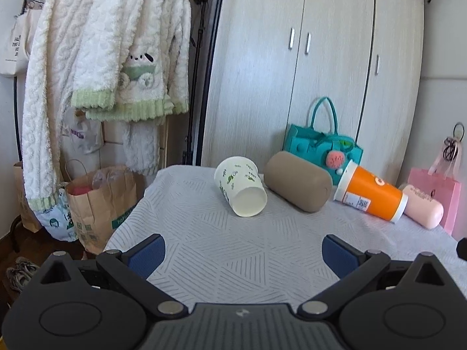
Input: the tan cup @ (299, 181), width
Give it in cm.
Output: Maybe 7.6 cm.
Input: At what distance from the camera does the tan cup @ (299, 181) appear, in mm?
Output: Its depth is about 378 mm.
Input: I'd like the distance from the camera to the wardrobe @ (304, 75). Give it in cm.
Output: About 92.5 cm from the camera.
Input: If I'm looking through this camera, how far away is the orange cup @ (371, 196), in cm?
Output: Its depth is about 39.4 cm.
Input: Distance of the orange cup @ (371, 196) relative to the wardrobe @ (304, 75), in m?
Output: That's roughly 0.702 m.
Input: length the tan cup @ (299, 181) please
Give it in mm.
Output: It comes to about 123 mm.
